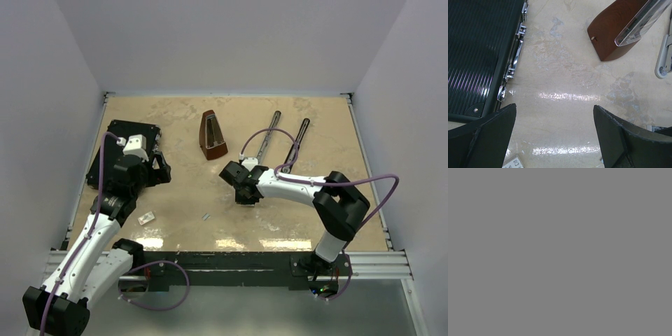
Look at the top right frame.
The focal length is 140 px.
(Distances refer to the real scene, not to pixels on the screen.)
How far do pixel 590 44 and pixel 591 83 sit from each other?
108mm

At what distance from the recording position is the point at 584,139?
0.31 metres

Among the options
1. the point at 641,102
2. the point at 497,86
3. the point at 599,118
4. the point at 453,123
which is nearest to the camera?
the point at 599,118

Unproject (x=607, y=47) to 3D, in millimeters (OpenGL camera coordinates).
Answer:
(107, 89, -319)

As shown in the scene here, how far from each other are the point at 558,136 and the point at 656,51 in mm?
387

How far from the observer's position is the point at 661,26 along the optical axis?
44.4 cm

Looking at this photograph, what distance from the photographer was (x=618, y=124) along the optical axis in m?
0.09

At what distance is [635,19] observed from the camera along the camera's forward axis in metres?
0.25

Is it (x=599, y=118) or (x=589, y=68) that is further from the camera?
(x=589, y=68)

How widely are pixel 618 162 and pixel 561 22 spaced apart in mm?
347

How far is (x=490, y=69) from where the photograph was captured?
0.23m

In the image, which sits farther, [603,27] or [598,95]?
[598,95]

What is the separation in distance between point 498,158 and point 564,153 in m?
0.22

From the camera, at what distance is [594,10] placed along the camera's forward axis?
0.39 meters

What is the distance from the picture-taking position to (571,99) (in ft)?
1.06

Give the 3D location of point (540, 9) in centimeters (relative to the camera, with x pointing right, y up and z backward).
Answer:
(-5.6, 19.6, -34.8)

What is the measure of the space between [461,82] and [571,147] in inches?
9.71

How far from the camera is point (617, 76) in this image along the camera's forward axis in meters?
0.36

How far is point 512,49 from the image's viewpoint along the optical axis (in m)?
0.27

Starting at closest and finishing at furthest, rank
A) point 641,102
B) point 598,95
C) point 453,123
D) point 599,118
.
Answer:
point 599,118
point 453,123
point 598,95
point 641,102

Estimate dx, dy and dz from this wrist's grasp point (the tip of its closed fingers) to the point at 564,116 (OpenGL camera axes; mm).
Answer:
(13, -46, -162)

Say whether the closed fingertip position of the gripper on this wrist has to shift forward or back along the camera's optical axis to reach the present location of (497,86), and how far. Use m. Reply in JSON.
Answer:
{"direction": "forward", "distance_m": 0.085}

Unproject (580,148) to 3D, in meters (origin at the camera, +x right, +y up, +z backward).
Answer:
(0.042, -0.142, -0.306)

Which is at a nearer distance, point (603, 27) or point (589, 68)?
point (603, 27)

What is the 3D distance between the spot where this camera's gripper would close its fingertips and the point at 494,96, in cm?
13.3

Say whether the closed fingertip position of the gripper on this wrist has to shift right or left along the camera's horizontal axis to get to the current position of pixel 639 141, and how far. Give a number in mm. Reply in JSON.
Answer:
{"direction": "right", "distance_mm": 44}

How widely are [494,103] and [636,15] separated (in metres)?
0.29
